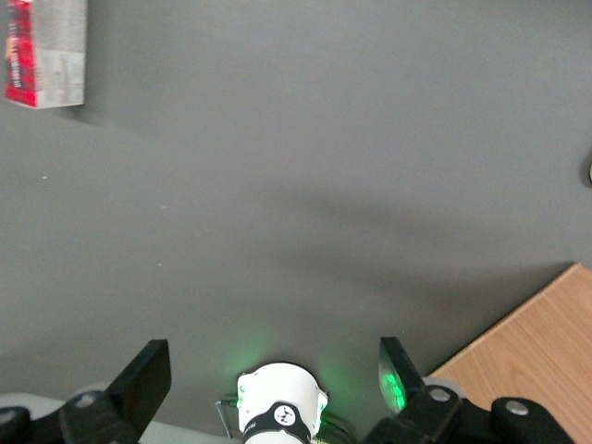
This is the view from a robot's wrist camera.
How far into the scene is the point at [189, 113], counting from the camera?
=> 21.3 in
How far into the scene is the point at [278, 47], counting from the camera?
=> 19.7 in
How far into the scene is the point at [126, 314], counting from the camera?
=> 27.0 in
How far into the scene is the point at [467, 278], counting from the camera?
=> 24.4 in
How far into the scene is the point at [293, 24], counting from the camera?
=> 19.3 in
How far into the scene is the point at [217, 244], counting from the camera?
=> 24.4 in
